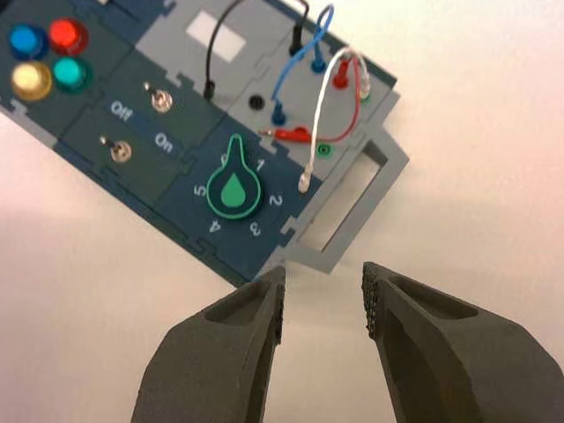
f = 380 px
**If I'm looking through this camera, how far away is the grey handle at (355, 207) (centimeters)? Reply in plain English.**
The z-distance from the camera to the grey handle at (355, 207) is 30cm.

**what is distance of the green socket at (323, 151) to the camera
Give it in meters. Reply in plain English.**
The green socket at (323, 151) lies at roughly 0.31m from the camera.

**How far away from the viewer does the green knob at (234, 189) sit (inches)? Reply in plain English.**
The camera is separated from the green knob at (234, 189) by 11in.

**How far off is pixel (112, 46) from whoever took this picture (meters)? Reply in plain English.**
In camera coordinates, pixel (112, 46) has a depth of 0.33m.

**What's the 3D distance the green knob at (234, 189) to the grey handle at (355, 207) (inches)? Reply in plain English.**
The vector from the green knob at (234, 189) to the grey handle at (355, 207) has a length of 4in.

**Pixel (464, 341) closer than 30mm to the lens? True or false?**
false

